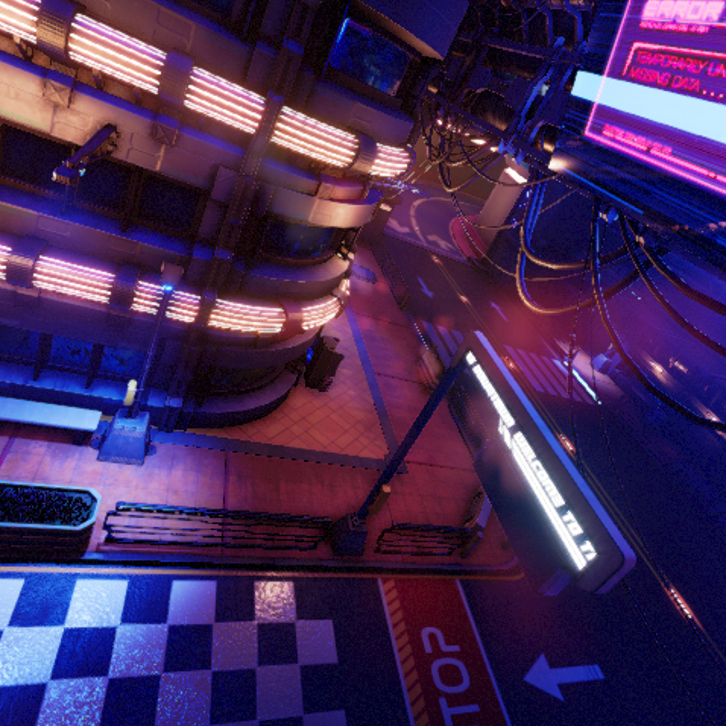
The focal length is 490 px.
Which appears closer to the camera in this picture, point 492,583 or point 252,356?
point 252,356

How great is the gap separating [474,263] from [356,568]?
1349 inches

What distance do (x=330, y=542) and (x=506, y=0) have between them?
667 inches

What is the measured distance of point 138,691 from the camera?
9785 mm

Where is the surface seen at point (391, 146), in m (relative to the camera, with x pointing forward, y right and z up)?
(11.68, 0.73, 5.42)

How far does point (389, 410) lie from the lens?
64.4 ft

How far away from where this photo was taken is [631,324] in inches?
1302

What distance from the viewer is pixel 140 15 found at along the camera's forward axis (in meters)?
8.62

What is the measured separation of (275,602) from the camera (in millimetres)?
12054

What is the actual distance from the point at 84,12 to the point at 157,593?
11.3 meters

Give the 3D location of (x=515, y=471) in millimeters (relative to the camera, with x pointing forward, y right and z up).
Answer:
(8268, 2628, -1816)

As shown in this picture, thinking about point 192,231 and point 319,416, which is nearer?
point 192,231

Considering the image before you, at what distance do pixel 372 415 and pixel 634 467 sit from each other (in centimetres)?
1550

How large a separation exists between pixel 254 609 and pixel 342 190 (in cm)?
1012

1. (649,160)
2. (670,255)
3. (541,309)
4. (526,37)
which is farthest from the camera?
(670,255)

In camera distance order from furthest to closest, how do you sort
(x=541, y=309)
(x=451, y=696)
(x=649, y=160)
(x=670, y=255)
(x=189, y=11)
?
(x=670, y=255) > (x=451, y=696) > (x=541, y=309) > (x=189, y=11) > (x=649, y=160)

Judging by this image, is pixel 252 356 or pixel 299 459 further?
pixel 299 459

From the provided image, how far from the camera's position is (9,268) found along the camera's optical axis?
33.2 feet

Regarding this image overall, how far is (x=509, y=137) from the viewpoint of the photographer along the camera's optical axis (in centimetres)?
1198

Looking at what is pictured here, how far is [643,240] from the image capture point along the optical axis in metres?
7.90

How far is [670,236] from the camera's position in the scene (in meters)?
7.36

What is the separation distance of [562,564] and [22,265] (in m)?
11.3

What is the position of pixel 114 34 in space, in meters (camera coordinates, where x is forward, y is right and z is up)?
(8.14, -4.18, 5.60)
